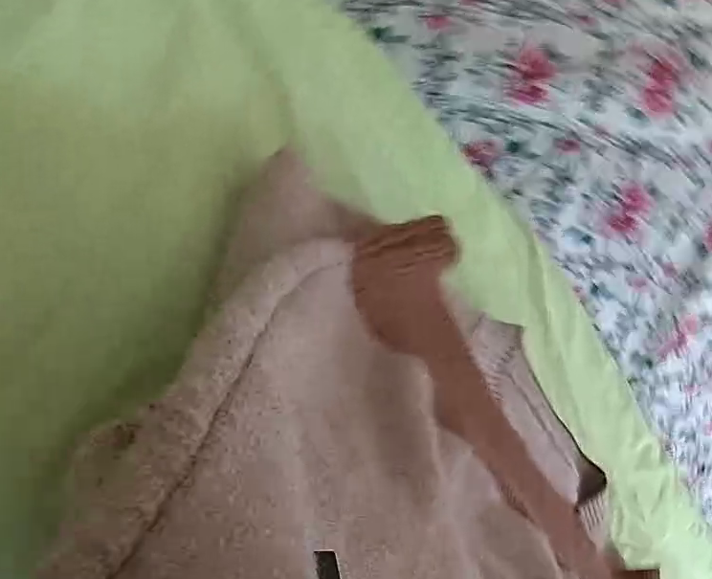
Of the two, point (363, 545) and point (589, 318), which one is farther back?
Point (589, 318), I'd say.

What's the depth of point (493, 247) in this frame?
Roughly 42.6 centimeters from the viewpoint.

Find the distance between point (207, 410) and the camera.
The camera is 11.9 centimeters from point (207, 410).

